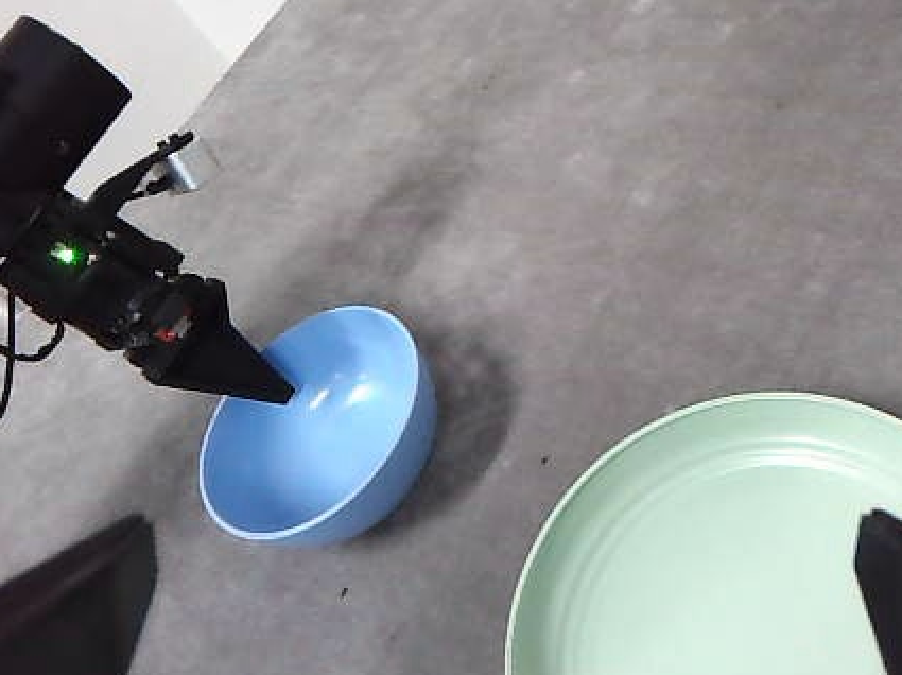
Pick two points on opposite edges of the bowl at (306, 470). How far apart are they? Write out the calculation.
Real size: about 13.0 cm
Edge pixels: (241, 535), (408, 332)
Size in pixels = sqrt((408 - 241)^2 + (535 - 332)^2) = 263 px
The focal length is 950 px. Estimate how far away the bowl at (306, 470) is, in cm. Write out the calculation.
Depth = focal length * real size / size in pixels = 950 * 13.0 / 263 = 47.0 cm
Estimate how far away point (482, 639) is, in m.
0.428
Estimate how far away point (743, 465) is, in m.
0.410
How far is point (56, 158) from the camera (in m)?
0.443
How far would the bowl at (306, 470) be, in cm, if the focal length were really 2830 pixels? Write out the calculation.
Depth = focal length * real size / size in pixels = 2830 * 13.0 / 263 = 139.9 cm
